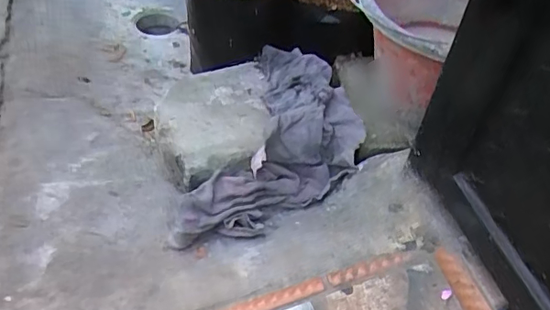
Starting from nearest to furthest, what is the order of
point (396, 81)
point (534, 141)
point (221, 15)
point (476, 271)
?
1. point (534, 141)
2. point (476, 271)
3. point (396, 81)
4. point (221, 15)

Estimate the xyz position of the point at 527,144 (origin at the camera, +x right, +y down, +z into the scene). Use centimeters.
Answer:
(19.3, -0.8, 39.4)

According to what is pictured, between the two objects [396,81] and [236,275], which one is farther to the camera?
[396,81]

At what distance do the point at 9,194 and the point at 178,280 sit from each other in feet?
0.849

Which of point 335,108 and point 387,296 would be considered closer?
point 387,296

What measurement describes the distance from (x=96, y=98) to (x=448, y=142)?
0.585 m

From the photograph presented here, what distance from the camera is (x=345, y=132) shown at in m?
0.655

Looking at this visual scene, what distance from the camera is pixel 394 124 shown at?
0.698 m

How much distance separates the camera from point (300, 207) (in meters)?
0.636

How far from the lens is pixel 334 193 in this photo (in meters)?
0.635

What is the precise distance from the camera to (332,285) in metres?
0.499

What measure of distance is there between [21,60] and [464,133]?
2.518 ft

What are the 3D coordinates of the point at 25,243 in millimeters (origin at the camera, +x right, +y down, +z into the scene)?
(-289, 102, 596)

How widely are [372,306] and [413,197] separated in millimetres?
126

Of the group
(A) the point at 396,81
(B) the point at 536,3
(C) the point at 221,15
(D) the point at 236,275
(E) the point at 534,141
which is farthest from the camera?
(C) the point at 221,15

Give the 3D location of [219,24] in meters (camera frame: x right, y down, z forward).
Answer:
(-0.083, -0.195, 0.767)

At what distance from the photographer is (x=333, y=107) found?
0.661 m

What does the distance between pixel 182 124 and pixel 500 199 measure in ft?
1.269

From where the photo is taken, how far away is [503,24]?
378mm

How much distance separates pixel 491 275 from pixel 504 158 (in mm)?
111

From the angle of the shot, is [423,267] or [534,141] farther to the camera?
[423,267]

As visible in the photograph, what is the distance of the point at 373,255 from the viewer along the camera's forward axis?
0.515m

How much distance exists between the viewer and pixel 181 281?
0.556 meters
